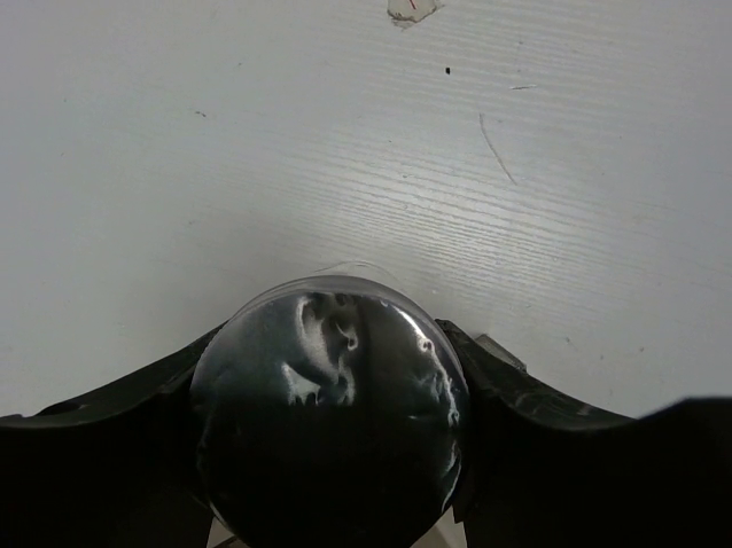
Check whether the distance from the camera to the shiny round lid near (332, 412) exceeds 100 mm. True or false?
false
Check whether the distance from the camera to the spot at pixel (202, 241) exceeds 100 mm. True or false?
true
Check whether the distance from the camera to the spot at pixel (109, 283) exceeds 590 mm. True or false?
false
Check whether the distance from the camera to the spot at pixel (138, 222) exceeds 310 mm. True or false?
false
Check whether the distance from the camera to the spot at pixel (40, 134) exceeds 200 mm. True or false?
true
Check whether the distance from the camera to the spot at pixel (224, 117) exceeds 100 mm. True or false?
true
